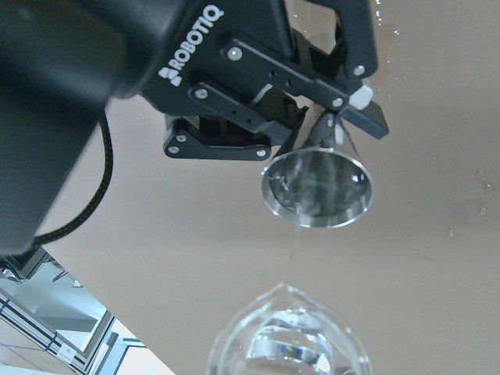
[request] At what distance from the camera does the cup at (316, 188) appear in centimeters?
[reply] 16.3 cm.
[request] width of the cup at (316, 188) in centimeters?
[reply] Best guess: 4.4 cm.
